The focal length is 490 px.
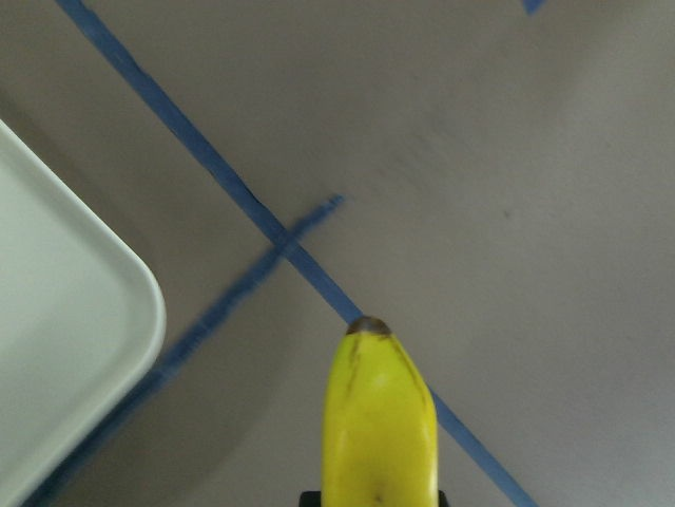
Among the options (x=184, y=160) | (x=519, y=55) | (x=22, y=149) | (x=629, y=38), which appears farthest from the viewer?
(x=629, y=38)

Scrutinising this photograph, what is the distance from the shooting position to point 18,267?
208 mm

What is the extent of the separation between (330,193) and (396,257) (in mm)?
49

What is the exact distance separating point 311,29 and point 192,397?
0.633ft

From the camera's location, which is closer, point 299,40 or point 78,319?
point 78,319

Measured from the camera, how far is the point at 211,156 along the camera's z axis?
0.775 feet

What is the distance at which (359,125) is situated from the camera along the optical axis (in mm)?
260

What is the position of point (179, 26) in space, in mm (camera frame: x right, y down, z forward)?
(-75, -109, 233)

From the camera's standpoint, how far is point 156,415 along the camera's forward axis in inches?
8.92

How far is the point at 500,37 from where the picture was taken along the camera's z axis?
289 mm

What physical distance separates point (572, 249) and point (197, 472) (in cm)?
24.7

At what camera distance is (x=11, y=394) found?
0.21 meters

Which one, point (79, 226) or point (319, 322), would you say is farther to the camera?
point (319, 322)

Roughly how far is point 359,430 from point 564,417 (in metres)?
0.22

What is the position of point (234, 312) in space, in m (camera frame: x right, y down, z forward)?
(-0.050, 0.027, 0.239)

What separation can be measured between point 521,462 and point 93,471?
23.0 centimetres

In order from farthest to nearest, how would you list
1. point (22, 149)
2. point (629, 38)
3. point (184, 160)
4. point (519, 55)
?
point (629, 38), point (519, 55), point (184, 160), point (22, 149)

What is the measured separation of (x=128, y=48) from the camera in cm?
22.5

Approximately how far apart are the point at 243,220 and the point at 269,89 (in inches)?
2.65

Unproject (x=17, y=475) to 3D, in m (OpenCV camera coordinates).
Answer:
(-0.135, 0.092, 0.205)

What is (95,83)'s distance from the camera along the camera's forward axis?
8.70 inches

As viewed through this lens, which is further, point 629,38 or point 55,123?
point 629,38

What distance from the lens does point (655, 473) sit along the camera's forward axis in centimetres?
32.2
